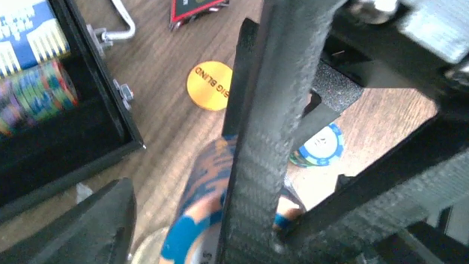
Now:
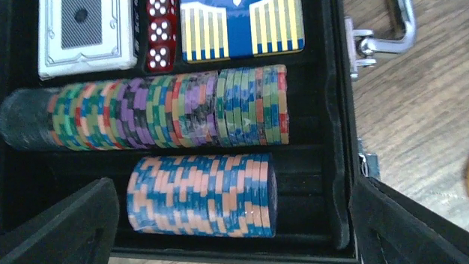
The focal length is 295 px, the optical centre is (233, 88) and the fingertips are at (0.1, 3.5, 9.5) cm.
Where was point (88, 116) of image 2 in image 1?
out of view
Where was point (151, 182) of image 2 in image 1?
out of view
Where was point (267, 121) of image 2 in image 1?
[51, 87]
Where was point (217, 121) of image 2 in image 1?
[19, 100]
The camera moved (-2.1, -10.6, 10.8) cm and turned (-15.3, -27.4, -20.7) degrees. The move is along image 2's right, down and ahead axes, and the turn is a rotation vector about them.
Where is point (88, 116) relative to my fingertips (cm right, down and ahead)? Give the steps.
Match in image 1: out of view, so can't triangulate
Depth ≈ 15.2 cm
Right of the camera = (x − centre x) × depth ÷ focal length = (88 − 233) × 15.2 ÷ 295 = -7.5 cm
Down from the camera = (y − centre y) × depth ÷ focal length = (116 − 88) × 15.2 ÷ 295 = 1.4 cm
From the fingertips = (right, down, depth) − fingertips = (-7.5, 1.4, 15.2) − (0.1, 3.5, 9.5) = (-7.6, -2.1, 5.7) cm
If I closed now, would that point be between the fingertips? no
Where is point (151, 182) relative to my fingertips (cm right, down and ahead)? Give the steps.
Match in image 1: out of view, so can't triangulate
Depth ≈ 14.2 cm
Right of the camera = (x − centre x) × depth ÷ focal length = (151 − 233) × 14.2 ÷ 295 = -3.9 cm
Down from the camera = (y − centre y) × depth ÷ focal length = (182 − 88) × 14.2 ÷ 295 = 4.5 cm
From the fingertips = (right, down, depth) − fingertips = (-3.9, 4.5, 14.2) − (0.1, 3.5, 9.5) = (-4.0, 1.0, 4.7) cm
If I closed now, would that point be between the fingertips? no
